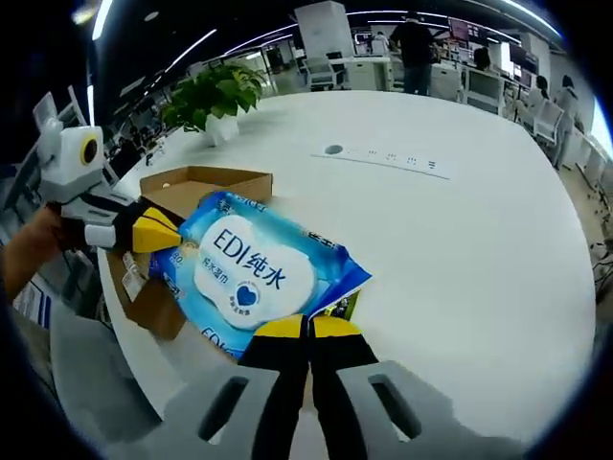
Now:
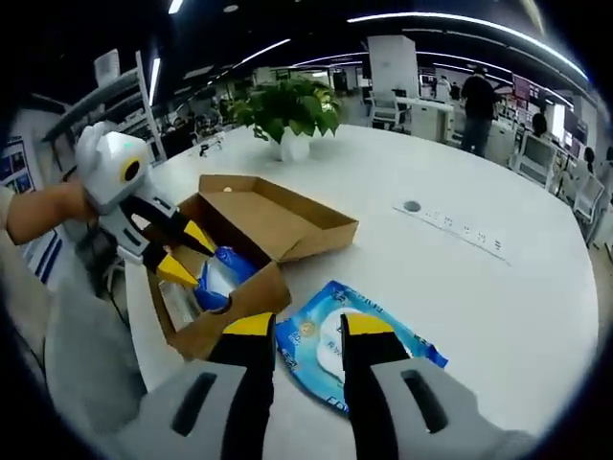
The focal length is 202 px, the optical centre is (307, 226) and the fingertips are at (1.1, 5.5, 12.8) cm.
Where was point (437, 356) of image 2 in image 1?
[350, 263]
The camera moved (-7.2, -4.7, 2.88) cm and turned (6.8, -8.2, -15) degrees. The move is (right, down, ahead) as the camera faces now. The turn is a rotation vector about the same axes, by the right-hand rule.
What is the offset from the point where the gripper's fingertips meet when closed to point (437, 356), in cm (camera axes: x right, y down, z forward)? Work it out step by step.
Same point in image 1: (350, 263)
Lens distortion: too large to triangulate
Depth ≈ 14.3 cm
Right of the camera ≈ 13.3 cm
Down from the camera ≈ 13.3 cm
From the fingertips = (right, down, depth) - fingertips = (13.3, 13.3, 14.3) - (1.1, 5.5, 12.8) = (12.2, 7.8, 1.5) cm
If I closed now, would that point be between the fingertips? no
